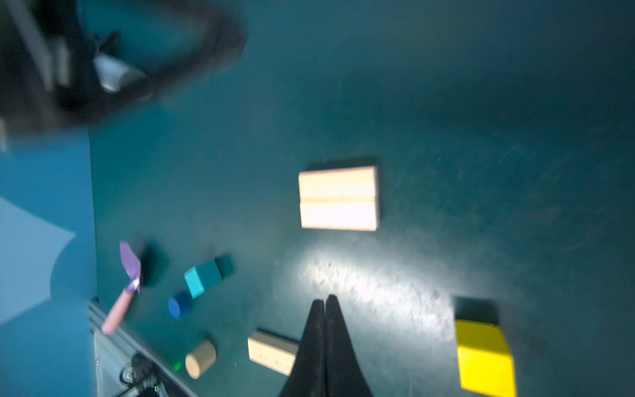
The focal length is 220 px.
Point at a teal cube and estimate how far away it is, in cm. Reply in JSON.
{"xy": [203, 277], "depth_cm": 29.0}
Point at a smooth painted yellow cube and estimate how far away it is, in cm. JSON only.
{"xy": [486, 360], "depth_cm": 14.8}
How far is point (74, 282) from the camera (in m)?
0.506
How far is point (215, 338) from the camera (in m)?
0.329
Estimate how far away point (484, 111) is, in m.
0.161
